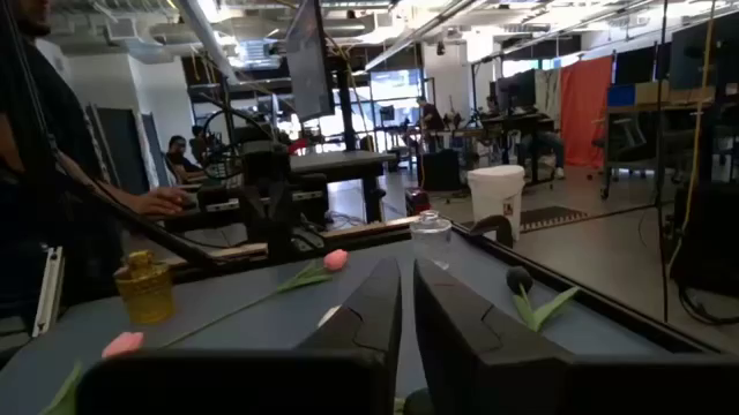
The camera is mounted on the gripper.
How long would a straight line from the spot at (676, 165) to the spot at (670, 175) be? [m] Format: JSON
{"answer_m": 0.17}

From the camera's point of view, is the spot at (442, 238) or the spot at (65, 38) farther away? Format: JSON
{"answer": "spot at (65, 38)"}

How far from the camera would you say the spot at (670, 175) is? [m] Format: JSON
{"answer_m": 3.75}

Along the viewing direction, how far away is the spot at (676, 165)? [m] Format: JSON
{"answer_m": 3.62}

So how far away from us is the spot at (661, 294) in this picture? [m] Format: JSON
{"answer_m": 2.07}

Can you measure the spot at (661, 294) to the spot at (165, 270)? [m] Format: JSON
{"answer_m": 2.47}

